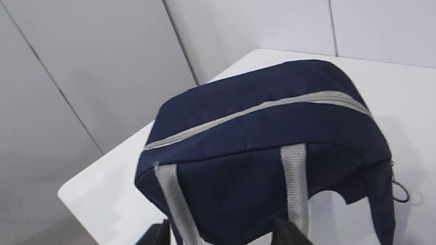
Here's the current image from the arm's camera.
Q: Looking at this frame, how far are the fingertips from the bag located at <266, 157>? Reply in plain English.
A: The distance separating the bag located at <266, 157> from the fingertips is 185 millimeters.
